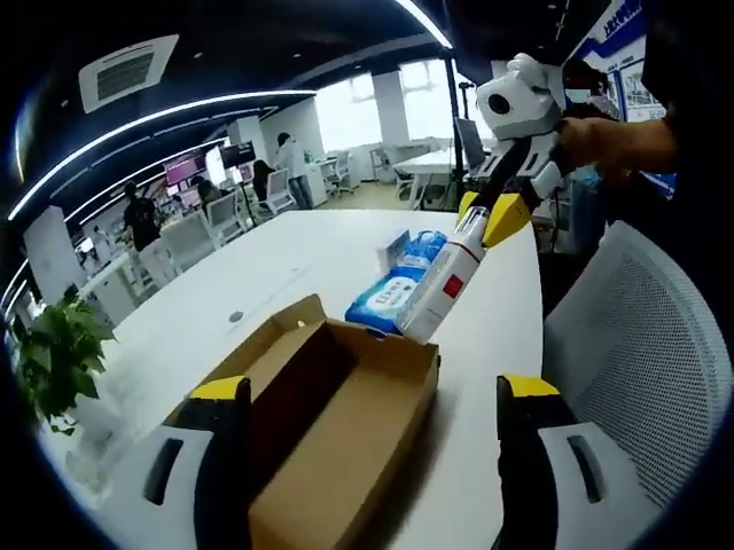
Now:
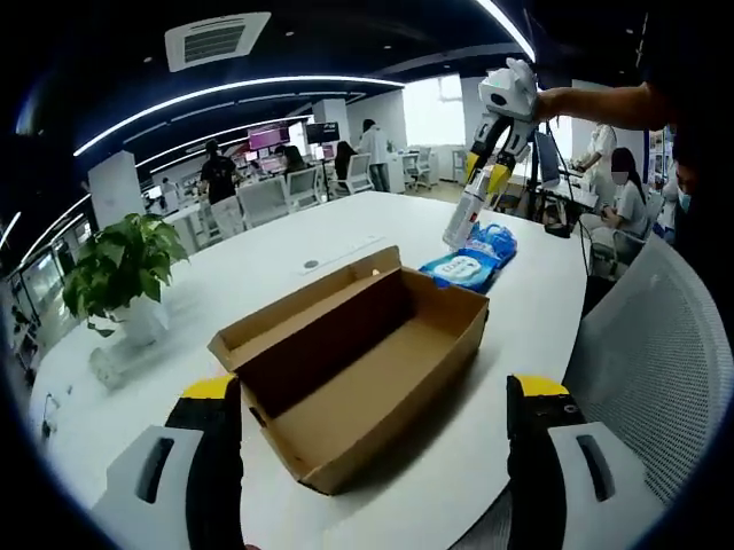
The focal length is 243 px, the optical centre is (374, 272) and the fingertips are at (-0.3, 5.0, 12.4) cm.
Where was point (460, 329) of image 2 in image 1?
[417, 379]
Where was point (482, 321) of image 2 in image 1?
[436, 366]
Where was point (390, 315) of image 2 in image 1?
[332, 370]
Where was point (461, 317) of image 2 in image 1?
[412, 365]
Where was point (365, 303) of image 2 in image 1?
[300, 362]
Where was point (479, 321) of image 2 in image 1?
[434, 367]
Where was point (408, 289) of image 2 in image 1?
[342, 340]
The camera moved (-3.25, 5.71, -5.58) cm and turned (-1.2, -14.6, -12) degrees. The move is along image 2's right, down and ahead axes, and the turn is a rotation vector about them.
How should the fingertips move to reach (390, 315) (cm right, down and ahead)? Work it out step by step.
Match in image 1: (332, 370)
Lens distortion: too large to triangulate
Estimated depth ≈ 38.6 cm
Right of the camera ≈ 2.5 cm
Down from the camera ≈ 7.0 cm
From the fingertips = (right, down, depth) - fingertips = (2.5, 7.0, 38.6) - (-0.3, 5.0, 12.4) = (2.8, 2.0, 26.2) cm
Would the fingertips close on that exact spot? no
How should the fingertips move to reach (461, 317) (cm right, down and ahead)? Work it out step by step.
Match in image 1: (412, 365)
Lens distortion: small
Corrected for the turn = (412, 365) rotated by (1.2, 14.6, 12) degrees = (457, 378)
Disparity in y = 378 - 317 = 61 px
Pixels from centre = 378 - 272 = 106 px
Depth = (focal length · move down - pixels from centre · move ahead) / disparity = (243 · 5.71 - 106 · (-5.58)) / 61 = (1387.53 - (-591.48)) / 61 = 1979.01 / 61 = 32.4 cm
Right of the camera ≈ 12.3 cm
Down from the camera ≈ 6.5 cm
From the fingertips = (right, down, depth) - fingertips = (12.3, 6.5, 32.4) - (-0.3, 5.0, 12.4) = (12.6, 1.5, 20.0) cm
Would the fingertips close on that exact spot? no
